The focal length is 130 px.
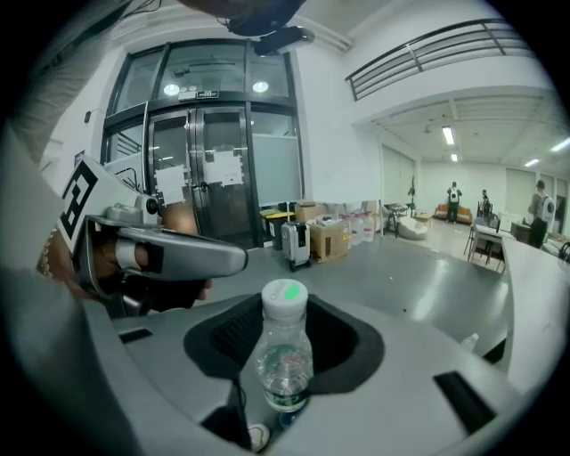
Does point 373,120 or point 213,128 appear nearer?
point 213,128

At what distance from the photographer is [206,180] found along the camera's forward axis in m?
1.813

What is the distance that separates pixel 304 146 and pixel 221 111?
5.037ft

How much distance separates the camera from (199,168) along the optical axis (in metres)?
1.722

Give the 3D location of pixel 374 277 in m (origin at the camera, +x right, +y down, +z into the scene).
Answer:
(0.942, 0.531, 1.260)

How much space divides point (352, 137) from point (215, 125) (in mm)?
2654

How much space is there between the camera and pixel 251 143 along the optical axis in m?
1.942

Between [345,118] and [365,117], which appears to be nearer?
[365,117]

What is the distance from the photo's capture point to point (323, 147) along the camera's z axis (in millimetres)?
2163

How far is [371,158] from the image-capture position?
109.87 inches

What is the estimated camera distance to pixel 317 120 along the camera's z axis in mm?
2002

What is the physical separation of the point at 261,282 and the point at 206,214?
1.405 metres

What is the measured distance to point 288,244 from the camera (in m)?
1.543

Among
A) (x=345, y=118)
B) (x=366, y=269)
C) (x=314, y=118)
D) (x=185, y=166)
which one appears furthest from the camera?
(x=345, y=118)

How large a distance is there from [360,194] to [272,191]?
200.5 cm

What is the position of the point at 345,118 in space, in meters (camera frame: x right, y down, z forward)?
(1.209, -2.317, 2.226)

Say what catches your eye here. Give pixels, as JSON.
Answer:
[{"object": "white cap", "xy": [285, 305]}]

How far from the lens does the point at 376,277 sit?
4.103ft
